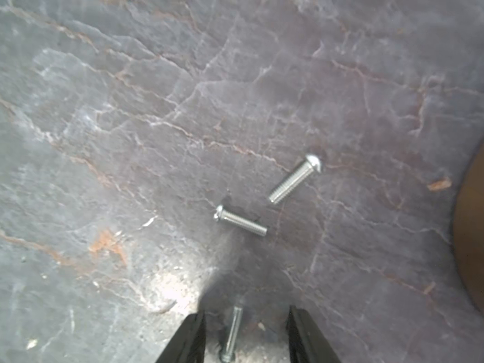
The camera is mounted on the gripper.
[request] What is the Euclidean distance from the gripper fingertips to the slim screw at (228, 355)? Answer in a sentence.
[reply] The slim screw at (228, 355) is located 1.6 cm from the end effector's fingertips.
